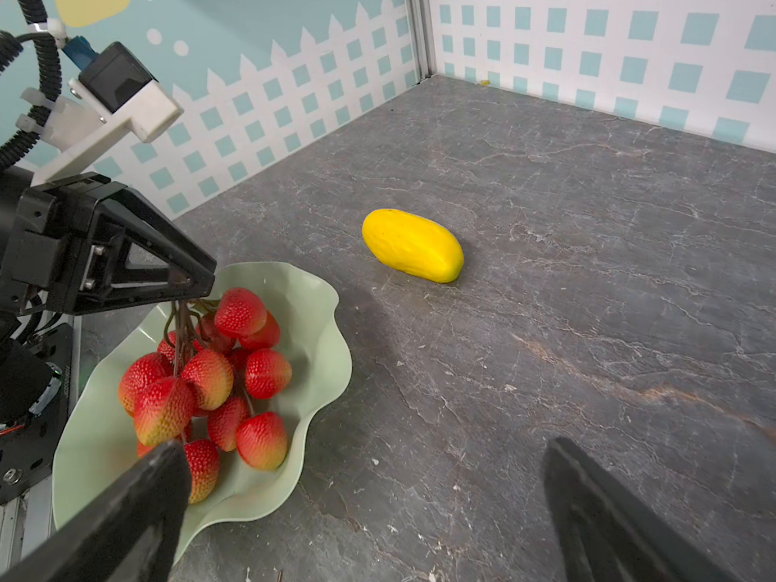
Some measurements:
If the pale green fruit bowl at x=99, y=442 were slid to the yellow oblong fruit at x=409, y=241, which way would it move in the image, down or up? Up
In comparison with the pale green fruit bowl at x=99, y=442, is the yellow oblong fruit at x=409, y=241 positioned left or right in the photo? Right
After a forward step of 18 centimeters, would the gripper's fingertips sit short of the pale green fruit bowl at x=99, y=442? No
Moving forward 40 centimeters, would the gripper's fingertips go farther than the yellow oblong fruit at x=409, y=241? Yes
